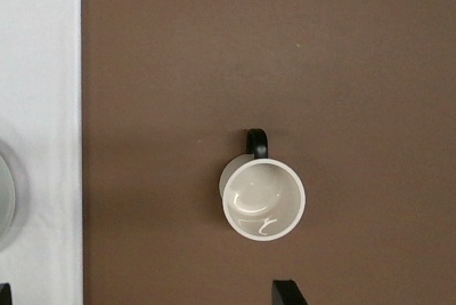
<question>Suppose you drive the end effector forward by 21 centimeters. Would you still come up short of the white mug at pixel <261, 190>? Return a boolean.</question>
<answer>true</answer>
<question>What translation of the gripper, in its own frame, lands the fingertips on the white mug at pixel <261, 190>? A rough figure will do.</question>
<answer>14 centimeters to the right, 7 centimeters down, 42 centimeters forward</answer>
